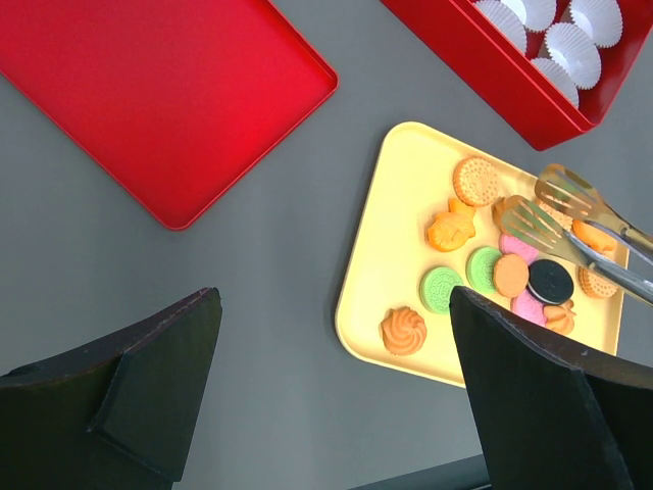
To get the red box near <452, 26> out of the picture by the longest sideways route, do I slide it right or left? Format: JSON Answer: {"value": "left"}
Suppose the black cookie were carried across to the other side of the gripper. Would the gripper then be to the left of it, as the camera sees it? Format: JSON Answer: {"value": "no"}
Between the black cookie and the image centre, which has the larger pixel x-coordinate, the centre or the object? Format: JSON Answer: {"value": "the object"}
